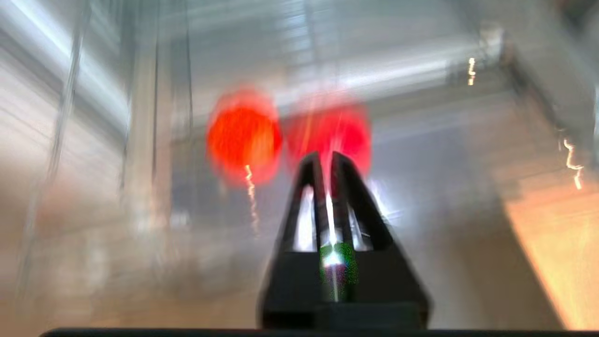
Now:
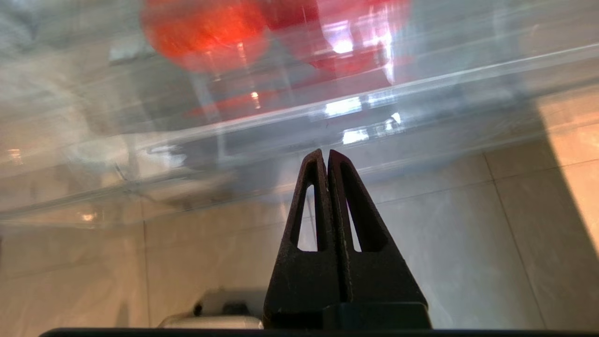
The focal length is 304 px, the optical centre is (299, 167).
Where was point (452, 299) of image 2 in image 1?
out of view
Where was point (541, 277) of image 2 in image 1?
out of view
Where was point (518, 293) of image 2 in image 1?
out of view
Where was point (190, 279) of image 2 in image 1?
out of view
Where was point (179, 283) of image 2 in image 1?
out of view
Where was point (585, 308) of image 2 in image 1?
out of view
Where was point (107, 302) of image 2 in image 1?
out of view
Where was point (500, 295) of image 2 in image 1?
out of view
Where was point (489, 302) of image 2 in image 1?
out of view
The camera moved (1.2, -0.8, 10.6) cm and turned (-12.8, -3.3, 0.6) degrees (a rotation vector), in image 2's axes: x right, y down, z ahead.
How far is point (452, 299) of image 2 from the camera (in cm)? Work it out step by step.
Same point in image 1: out of view, so can't triangulate
Depth by eye ≈ 90.1 cm
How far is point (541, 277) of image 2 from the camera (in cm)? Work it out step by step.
Same point in image 1: out of view, so can't triangulate
Depth by eye ≈ 87.7 cm
